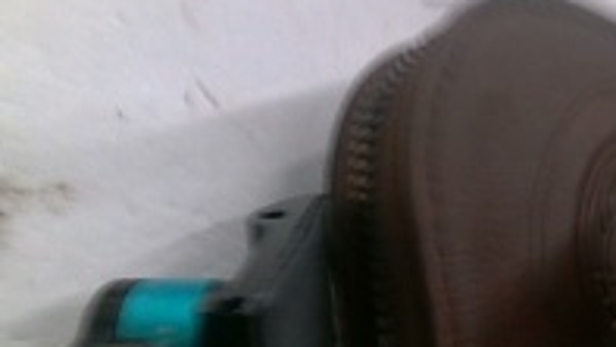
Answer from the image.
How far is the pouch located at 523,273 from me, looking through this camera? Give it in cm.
8.6 cm
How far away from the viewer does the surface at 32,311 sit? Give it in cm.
9.3 cm
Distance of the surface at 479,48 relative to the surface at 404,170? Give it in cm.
2.4 cm
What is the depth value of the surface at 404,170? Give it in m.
0.085 m
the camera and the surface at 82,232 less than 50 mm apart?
no
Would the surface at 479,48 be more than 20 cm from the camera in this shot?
no
